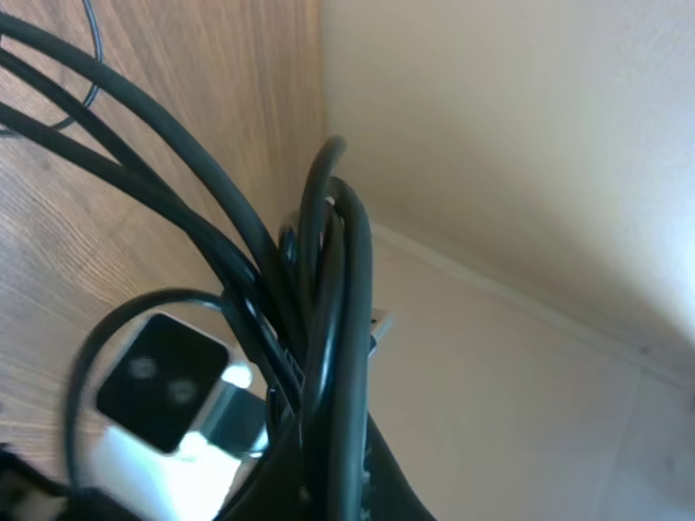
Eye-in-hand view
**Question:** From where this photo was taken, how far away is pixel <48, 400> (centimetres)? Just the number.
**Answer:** 41.0

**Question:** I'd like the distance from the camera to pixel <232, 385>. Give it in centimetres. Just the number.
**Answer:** 16.6

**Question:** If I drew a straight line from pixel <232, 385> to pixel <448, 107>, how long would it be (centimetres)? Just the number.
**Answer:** 49.9

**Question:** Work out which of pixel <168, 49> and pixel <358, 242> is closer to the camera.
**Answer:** pixel <358, 242>

